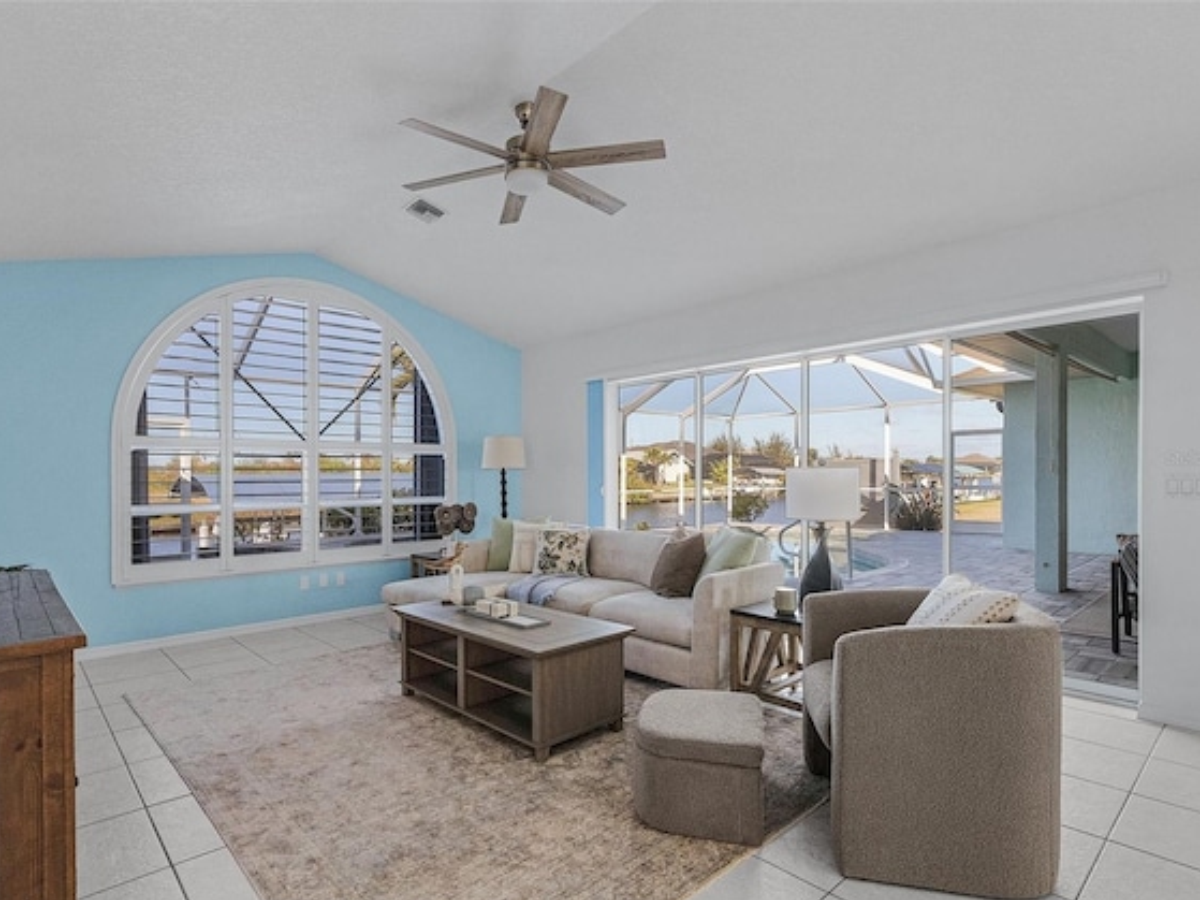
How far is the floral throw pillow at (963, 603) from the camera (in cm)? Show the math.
Opposite edges: (917, 606), (1020, 605)
Real size ≈ 33.2 cm
Size in the image = √((1020 - 917)² + (606 - 605)²) = 103 px
Focal length ≈ 670 px
Distance = focal length × real size / size in the image = 670 × 33.2 / 103 = 216.0 cm
